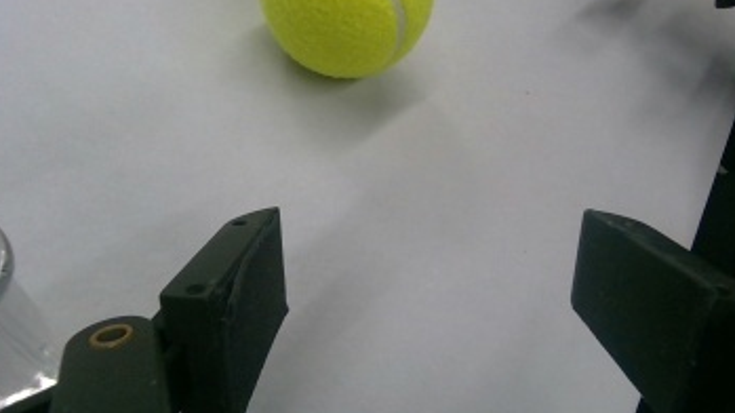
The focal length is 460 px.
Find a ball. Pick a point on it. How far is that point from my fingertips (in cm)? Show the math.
Where the fingertips would meet: at (424, 242), depth ≈ 11.2 cm
Ball: at (346, 24), depth ≈ 15.2 cm
Ahead = object depth − fingertip depth = 15.2 − 11.2 = 4.0 cm
Right of the fingertips ≈ -2.2 cm
Down from the fingertips ≈ -7.2 cm
Total distance = √(ahead² + right² + down²) = √(4.0² + (-2.2)² + (-7.2)²) = 8.5 cm
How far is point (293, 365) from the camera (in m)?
0.139
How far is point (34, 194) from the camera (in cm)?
13.5
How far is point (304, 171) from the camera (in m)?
0.171
